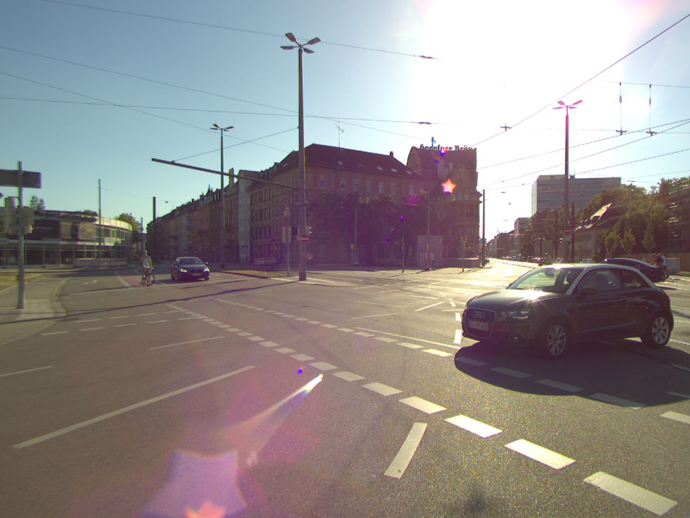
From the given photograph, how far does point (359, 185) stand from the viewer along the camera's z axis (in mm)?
76199

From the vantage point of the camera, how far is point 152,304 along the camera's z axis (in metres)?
15.1

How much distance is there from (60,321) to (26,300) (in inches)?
273

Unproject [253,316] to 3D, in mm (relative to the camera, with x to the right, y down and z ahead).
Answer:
(-2311, 1393, 11576)

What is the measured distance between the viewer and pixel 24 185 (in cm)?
1497

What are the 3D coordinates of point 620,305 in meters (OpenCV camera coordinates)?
(4.42, 0.72, 6.95)

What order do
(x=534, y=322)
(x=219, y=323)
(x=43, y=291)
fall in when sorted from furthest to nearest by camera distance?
(x=43, y=291), (x=219, y=323), (x=534, y=322)

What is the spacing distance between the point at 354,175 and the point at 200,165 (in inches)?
2098

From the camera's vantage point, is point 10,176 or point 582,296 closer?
point 582,296

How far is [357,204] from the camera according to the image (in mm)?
62007

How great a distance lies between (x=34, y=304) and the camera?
15665 millimetres

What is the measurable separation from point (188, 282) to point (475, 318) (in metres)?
21.2

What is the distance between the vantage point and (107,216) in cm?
7336

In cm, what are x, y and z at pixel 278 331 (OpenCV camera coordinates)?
(-131, 138, 905)

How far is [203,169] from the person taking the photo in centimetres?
2397

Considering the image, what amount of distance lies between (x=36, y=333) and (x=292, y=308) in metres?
5.83

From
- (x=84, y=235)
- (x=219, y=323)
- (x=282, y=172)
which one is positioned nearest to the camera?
(x=219, y=323)

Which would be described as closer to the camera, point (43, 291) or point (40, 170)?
point (40, 170)

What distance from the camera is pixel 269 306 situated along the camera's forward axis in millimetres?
13823

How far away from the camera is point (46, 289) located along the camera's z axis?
21112 millimetres

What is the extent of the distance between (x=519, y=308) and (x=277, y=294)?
490 inches

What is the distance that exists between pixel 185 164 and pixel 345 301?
13514 mm

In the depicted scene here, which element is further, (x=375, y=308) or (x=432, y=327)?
(x=375, y=308)
